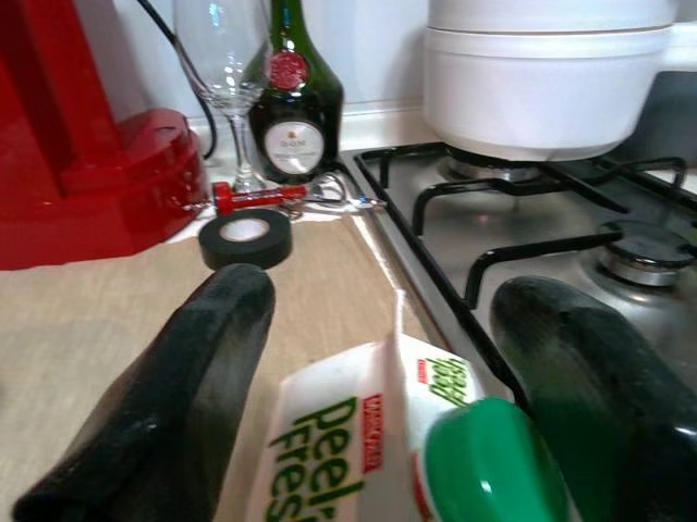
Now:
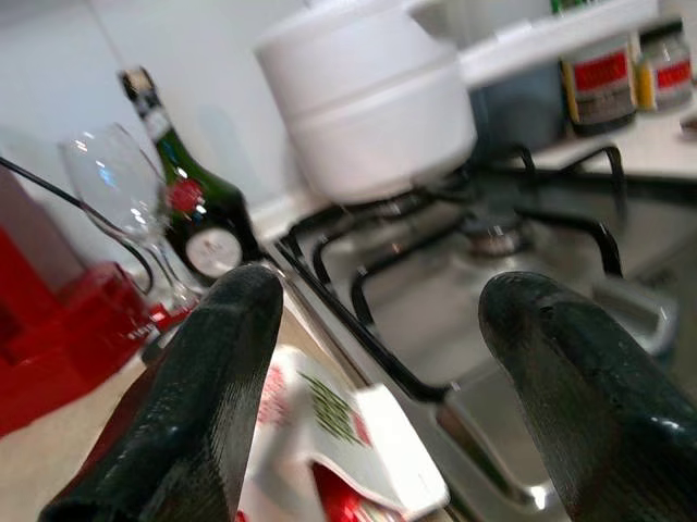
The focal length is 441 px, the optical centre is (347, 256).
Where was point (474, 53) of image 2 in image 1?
[689, 31]
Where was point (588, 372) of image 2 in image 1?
on the gripper
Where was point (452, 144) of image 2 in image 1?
[613, 134]
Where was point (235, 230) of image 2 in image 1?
[324, 129]
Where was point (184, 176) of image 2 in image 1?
[291, 48]
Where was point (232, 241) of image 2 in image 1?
[317, 142]
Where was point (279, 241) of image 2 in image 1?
[359, 156]
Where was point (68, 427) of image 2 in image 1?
[106, 285]
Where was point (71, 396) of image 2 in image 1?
[112, 250]
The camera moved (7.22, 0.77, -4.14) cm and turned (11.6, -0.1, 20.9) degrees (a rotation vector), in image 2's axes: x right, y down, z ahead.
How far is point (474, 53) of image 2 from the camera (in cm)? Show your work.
Same point in image 1: (689, 31)
Lens distortion: small
Corrected for the turn = (689, 31) rotated by (-11.6, 0.1, -20.9) degrees = (579, 39)
Shift in x = 579 - 474 = 105 px
Pixels from centre = 579 - 347 = 232 px
Depth = (focal length * move right - pixels from centre * move ahead) / shift = (441 * 7.22 - 232 * (-4.14)) / 105 = (3184.02 - (-960.48)) / 105 = 4144.5 / 105 = 39.5 cm
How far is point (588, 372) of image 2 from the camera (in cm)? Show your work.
Same point in image 1: it moves with the camera, so can't triangulate
Depth ~ 6.2 cm
